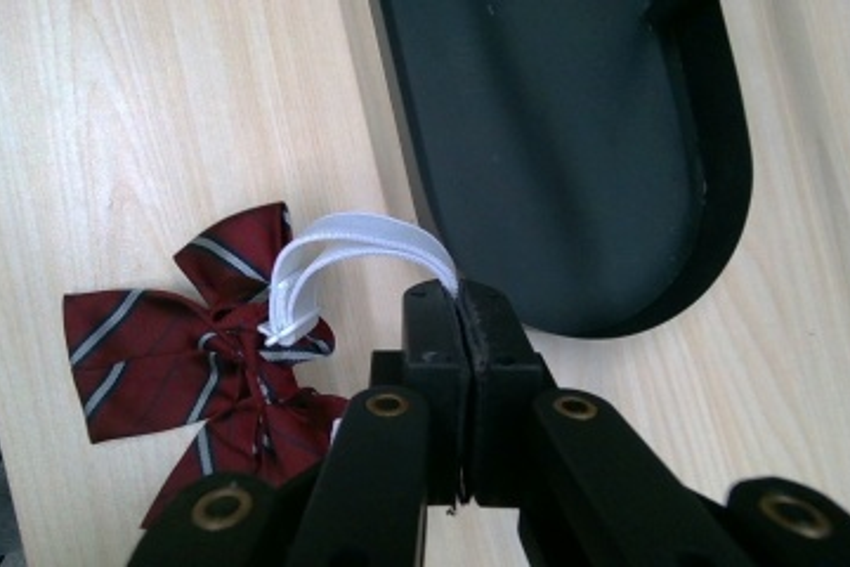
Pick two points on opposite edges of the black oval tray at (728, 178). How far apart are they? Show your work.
Real size ≈ 15.4 cm
Edges: (419, 168), (752, 168)
Apparent size = 752 - 419 = 333 px
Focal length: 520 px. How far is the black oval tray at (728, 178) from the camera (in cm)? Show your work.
Distance = focal length * real size / apparent size = 520 * 15.4 / 333 = 24.0 cm
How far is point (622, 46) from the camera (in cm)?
25.8
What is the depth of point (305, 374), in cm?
23.1
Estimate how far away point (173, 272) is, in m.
0.225
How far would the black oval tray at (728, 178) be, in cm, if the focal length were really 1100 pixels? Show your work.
Distance = focal length * real size / apparent size = 1100 * 15.4 / 333 = 50.9 cm
